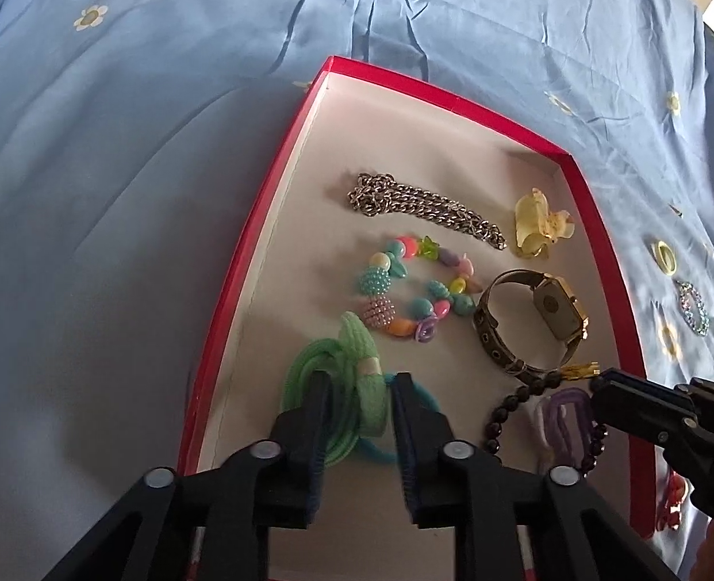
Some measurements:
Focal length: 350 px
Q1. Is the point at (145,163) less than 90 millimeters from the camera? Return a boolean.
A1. false

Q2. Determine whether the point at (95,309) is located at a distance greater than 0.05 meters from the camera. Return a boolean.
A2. true

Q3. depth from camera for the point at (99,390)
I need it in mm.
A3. roughly 96 millimeters

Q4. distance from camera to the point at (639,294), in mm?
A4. roughly 220 millimeters

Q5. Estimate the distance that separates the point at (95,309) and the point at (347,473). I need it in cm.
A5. roughly 11.1 centimeters

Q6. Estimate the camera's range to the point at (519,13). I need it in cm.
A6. roughly 33.4 centimeters

